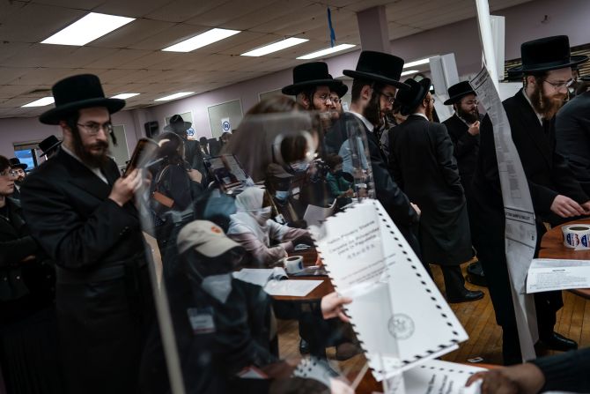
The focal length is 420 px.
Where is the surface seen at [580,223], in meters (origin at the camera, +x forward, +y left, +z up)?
(1.92, -1.30, -0.12)

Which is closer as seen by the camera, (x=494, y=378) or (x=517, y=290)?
(x=494, y=378)

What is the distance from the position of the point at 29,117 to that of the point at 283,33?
4102 mm

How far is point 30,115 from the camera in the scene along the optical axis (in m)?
3.44

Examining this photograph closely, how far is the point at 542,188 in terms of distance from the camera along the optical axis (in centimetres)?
185

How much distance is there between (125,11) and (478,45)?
22.7 feet

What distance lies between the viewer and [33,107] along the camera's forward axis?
3.47 m

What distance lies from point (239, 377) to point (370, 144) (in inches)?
52.5

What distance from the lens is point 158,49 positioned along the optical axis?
5484 mm

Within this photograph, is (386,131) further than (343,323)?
Yes

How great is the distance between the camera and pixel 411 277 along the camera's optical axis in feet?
2.58

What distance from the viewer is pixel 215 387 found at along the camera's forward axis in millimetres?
631

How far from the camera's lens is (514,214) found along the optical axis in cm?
154

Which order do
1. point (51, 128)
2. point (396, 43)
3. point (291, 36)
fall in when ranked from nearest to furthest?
point (51, 128) < point (291, 36) < point (396, 43)

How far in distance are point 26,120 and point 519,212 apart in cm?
371

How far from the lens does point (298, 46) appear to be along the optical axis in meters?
7.50

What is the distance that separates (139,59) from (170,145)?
13.8 ft

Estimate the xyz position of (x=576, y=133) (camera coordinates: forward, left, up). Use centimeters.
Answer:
(269, -180, 41)

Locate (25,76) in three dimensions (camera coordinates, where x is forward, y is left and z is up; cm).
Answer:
(407, 260, 117)

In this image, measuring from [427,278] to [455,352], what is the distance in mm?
2063

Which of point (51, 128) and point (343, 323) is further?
point (51, 128)

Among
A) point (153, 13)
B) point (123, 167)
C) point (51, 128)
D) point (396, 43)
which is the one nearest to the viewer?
point (123, 167)

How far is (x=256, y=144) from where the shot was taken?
70cm
